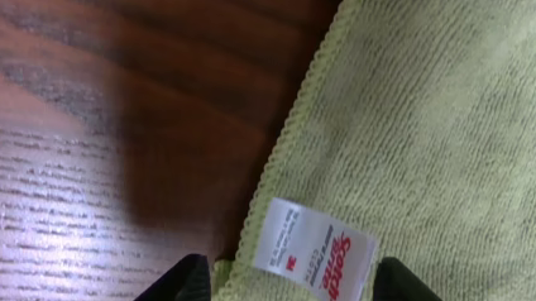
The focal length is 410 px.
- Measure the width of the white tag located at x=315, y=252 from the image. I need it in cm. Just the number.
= 2.1
